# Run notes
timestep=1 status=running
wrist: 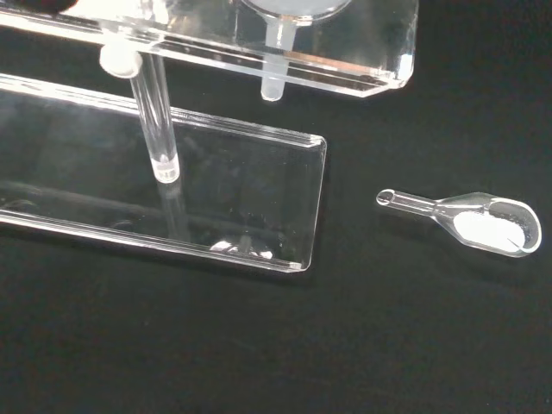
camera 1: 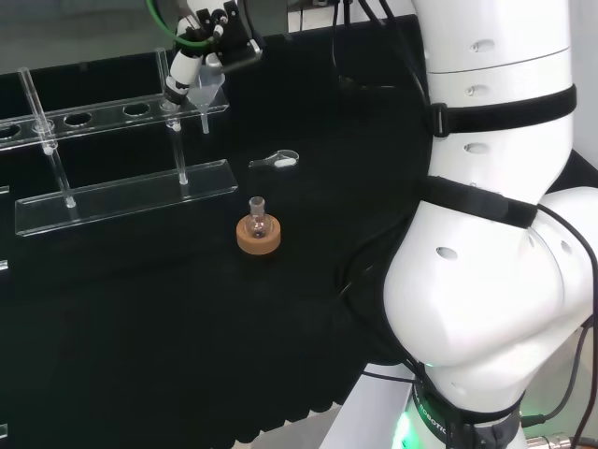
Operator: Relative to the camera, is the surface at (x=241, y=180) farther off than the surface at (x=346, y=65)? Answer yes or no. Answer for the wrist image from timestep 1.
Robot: Yes.
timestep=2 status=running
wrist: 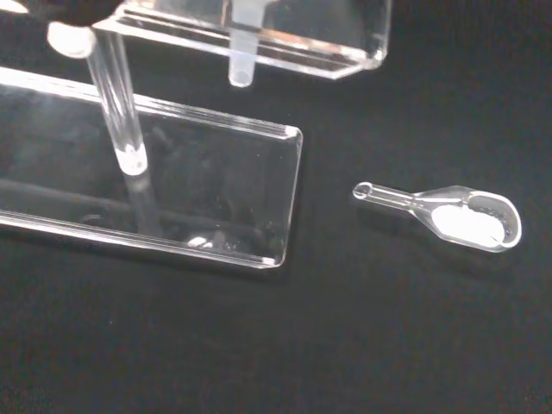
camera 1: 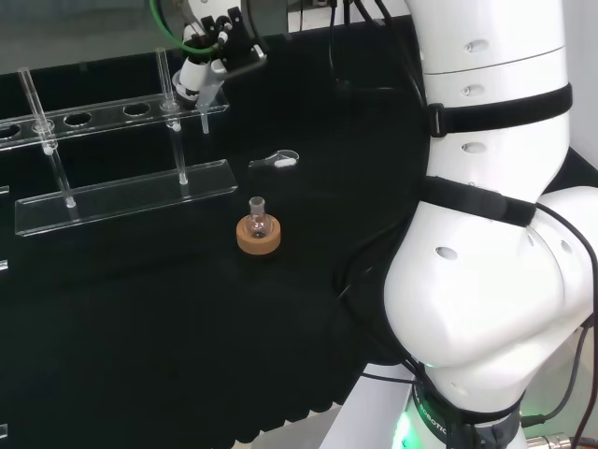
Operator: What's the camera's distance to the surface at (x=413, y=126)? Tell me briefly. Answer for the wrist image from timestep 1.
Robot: Roughly 37.5 centimeters from the viewpoint.
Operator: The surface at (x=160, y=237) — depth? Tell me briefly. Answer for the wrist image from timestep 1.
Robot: Close to 32.3 centimeters.
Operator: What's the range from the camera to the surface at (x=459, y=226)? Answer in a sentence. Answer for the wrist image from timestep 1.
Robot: It's about 34.4 centimeters away.
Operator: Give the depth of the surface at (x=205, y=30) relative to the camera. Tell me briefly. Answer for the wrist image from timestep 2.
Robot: Approximately 14.8 centimeters.
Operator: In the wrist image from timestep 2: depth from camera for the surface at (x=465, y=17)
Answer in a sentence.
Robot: The depth is 40.8 centimeters.
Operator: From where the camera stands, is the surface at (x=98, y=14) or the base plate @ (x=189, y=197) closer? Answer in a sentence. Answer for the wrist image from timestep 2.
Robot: The surface at (x=98, y=14) sits closer.
